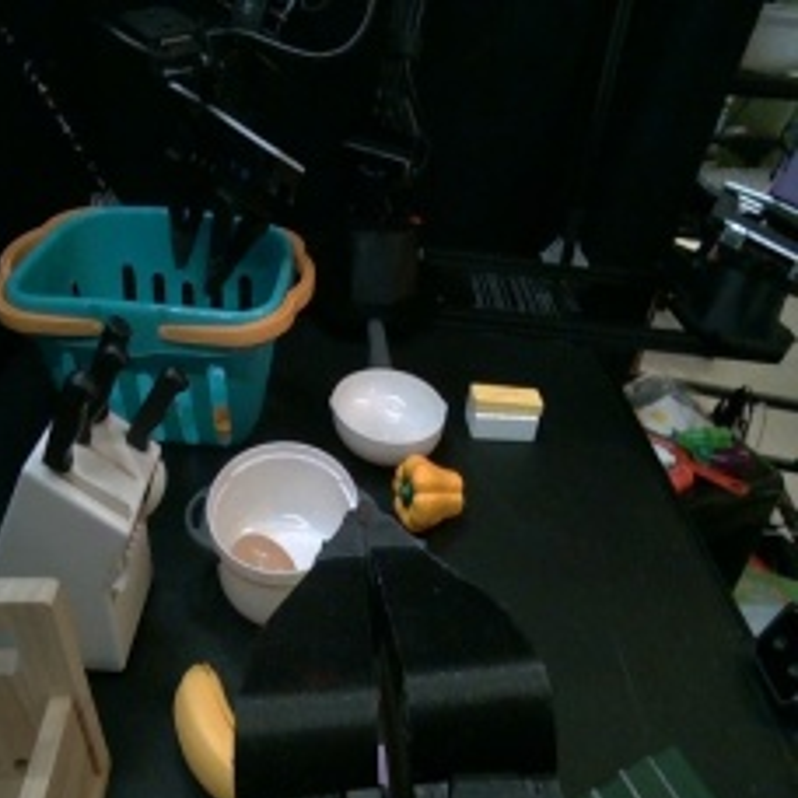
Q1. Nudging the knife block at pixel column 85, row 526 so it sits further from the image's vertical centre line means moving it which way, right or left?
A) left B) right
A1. A

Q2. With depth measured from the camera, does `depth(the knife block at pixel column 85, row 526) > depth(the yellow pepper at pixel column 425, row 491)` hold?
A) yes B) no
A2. B

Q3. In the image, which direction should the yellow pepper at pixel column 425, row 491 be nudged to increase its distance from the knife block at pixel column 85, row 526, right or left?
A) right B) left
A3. A

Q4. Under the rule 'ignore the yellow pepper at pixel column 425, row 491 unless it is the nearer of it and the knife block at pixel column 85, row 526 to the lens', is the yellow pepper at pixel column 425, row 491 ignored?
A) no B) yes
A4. B

